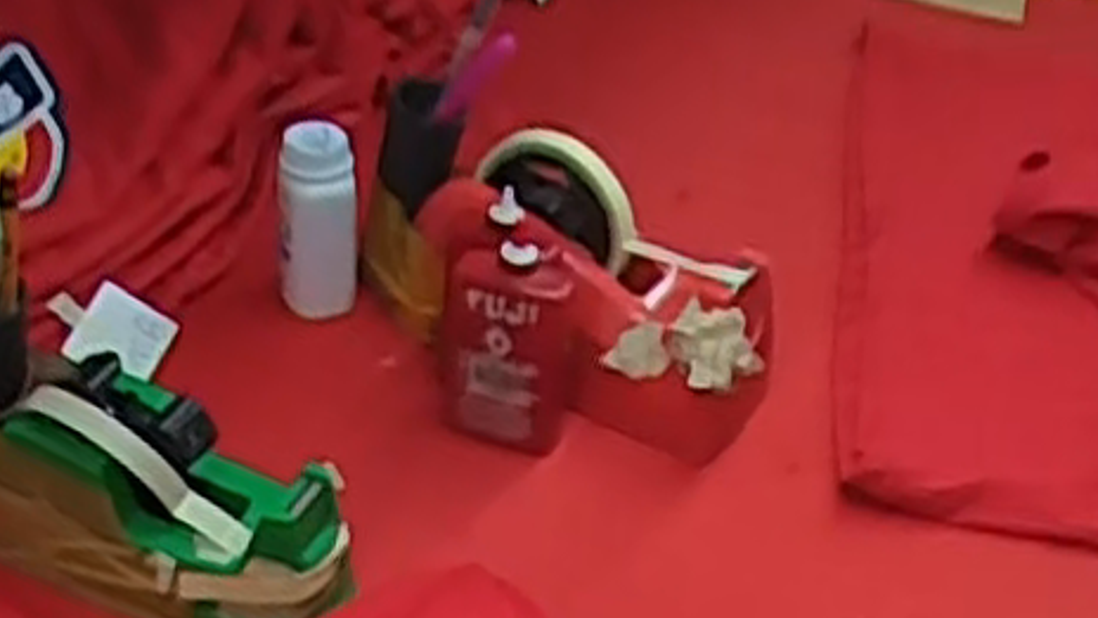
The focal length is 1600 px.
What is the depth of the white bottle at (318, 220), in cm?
83.6
